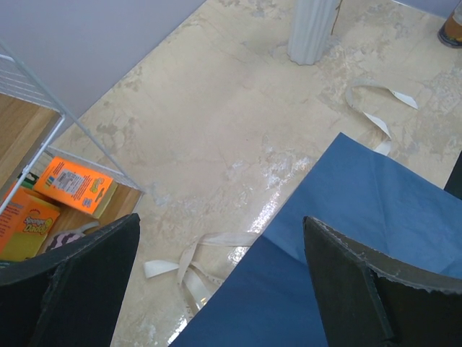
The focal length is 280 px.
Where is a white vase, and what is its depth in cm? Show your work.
Pixel: (311, 33)
Endpoints: (291, 26), (329, 34)
Apparent size = √((329 - 291)² + (34 - 26)²) = 39 px
Actual size ≈ 8.2 cm
Distance from the camera = focal length · actual size / apparent size = 280 · 8.2 / 39 = 58.9 cm
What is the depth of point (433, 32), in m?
0.670
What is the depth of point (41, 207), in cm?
47.1
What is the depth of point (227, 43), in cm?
68.7
